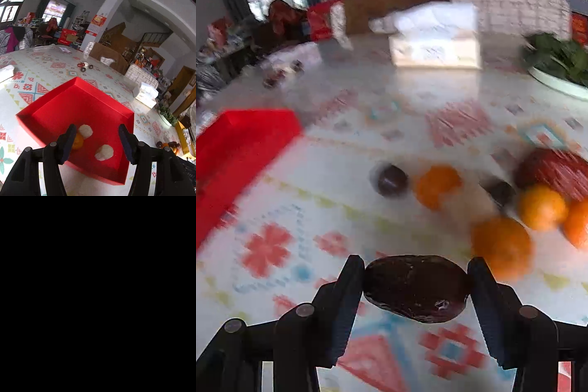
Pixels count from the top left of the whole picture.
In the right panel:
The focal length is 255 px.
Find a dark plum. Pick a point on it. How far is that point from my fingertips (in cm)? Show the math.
Where the fingertips would meet: at (416, 265), depth ≈ 12.9 cm
Dark plum: at (392, 179), depth ≈ 18.7 cm
Forward = object depth − fingertip depth = 18.7 − 12.9 = 5.8 cm
Right of the fingertips ≈ -1.7 cm
Down from the fingertips ≈ -4.9 cm
Distance = √(forward² + right² + down²) = √(5.8² + (-1.7)² + (-4.9)²) = 7.8 cm
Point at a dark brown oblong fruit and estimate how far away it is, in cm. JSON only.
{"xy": [416, 289], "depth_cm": 9.5}
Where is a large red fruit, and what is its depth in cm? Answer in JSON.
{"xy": [557, 173], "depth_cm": 12.7}
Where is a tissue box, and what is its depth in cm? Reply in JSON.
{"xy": [435, 49], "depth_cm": 34.3}
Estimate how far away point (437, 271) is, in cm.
9.9
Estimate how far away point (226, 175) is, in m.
0.210
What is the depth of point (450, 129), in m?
0.253
